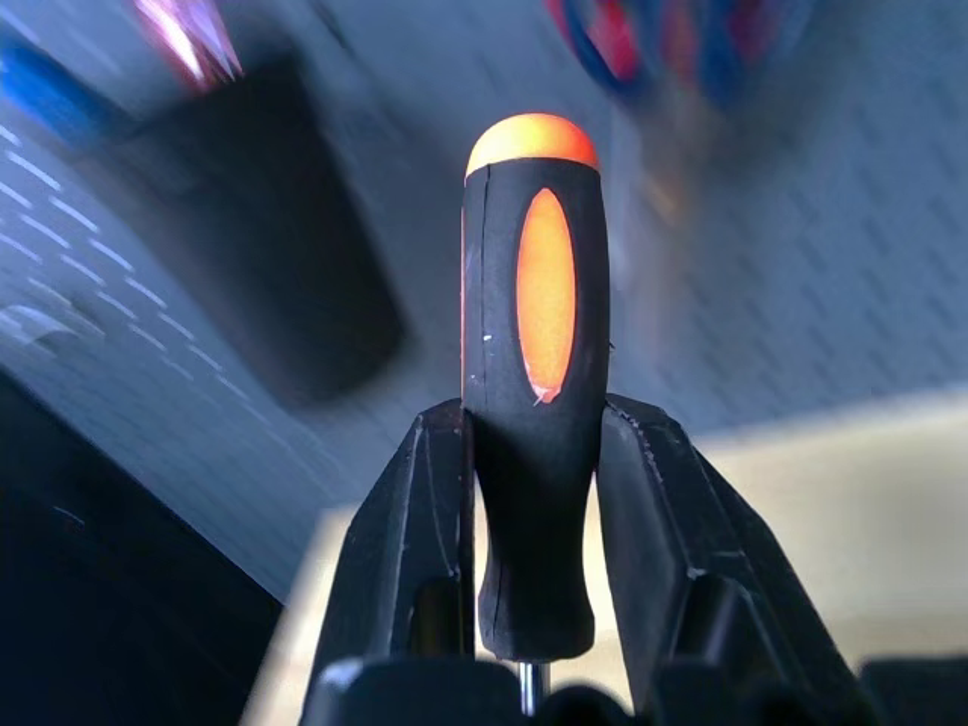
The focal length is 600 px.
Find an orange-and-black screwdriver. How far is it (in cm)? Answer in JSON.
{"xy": [536, 248], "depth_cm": 9.2}
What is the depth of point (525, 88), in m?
0.222
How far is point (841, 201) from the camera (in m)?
0.235
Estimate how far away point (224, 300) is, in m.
0.198
